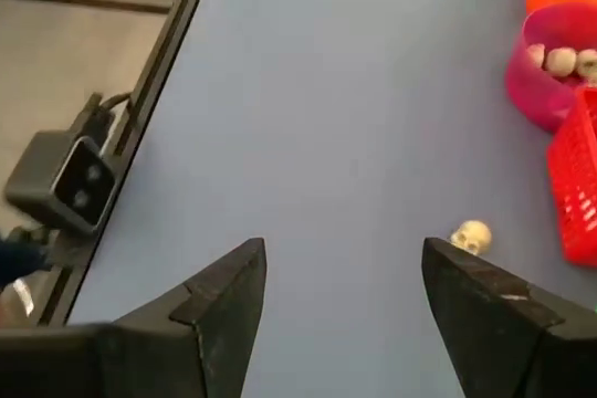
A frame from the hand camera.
**Question:** Tell me whether the skull at (471, 234) sits left of the fingers. Yes or no?
**Answer:** no

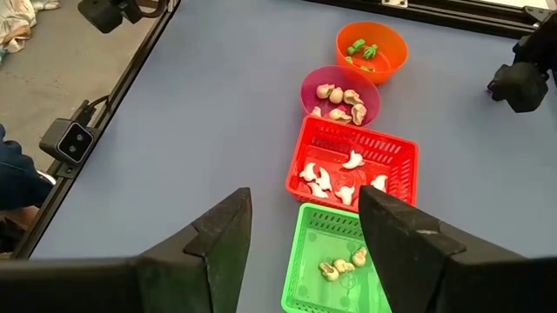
**Question:** Tell me whether the pink round bowl at (309, 90) sits left of the fingers. Yes or no?
**Answer:** no

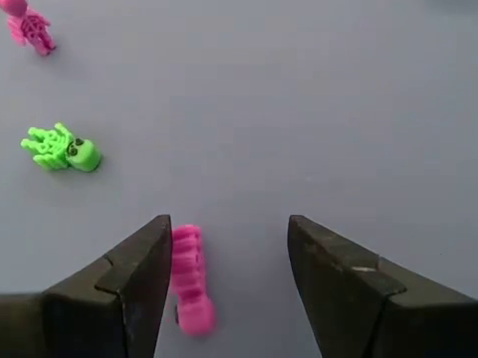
**Question:** Tell me whether the pink trinket at (191, 278) sits left of the fingers. Yes or no?
**Answer:** yes

